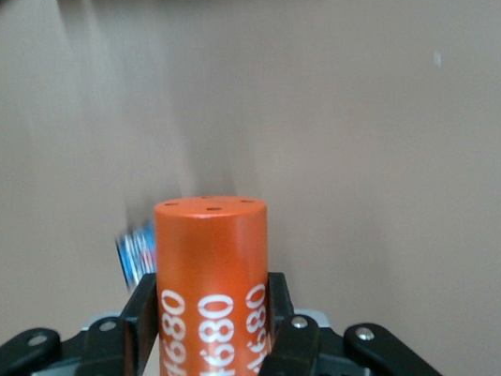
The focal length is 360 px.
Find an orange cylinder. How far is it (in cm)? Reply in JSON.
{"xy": [212, 237], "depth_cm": 12.3}
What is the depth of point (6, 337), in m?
0.250
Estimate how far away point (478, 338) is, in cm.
28.2
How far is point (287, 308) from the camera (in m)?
0.128
